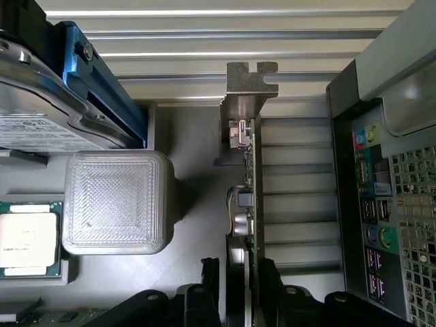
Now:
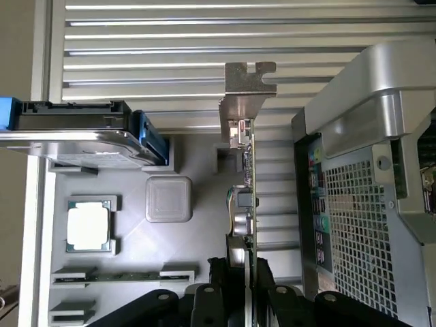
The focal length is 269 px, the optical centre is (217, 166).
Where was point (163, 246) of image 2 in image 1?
[141, 268]
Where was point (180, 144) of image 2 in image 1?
[169, 121]
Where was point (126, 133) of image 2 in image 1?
[21, 51]
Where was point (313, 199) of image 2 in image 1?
[361, 201]
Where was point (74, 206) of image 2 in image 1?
[8, 210]
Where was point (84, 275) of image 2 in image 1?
[14, 318]
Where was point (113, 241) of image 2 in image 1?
[65, 262]
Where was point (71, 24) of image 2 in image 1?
out of view
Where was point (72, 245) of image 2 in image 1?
[3, 269]
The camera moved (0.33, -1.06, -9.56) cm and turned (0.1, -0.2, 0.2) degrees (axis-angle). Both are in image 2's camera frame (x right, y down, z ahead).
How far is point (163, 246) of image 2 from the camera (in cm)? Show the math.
Same point in image 1: (141, 268)
Lens distortion: small
Without the rotation = (141, 268) rotated by (-0.1, 0.2, -0.2) degrees = (142, 269)
Parallax in y = 269 - 246 = 23 px
Pixels from centre = 269 - 166 = 103 px
Depth = (focal length × move down - pixels from centre × move ahead) / parallax = (269 × (-1.06) - 103 × (-9.56)) / 23 = (-285.14 - (-984.68)) / 23 = 699.54 / 23 = 30.4 cm
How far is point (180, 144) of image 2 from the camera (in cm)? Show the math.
Same point in image 1: (169, 121)
Lens distortion: small
Without the rotation = (169, 121) rotated by (-0.1, 0.2, -0.2) degrees = (170, 122)
Parallax in y = 122 - 144 = -22 px
Pixels from centre = 122 - 166 = -44 px
Depth = (focal length × move down - pixels from centre × move ahead) / parallax = (269 × (-1.06) - (-44) × (-9.56)) / (-22) = (-285.14 - 420.64) / (-22) = -705.78 / (-22) = 32.1 cm
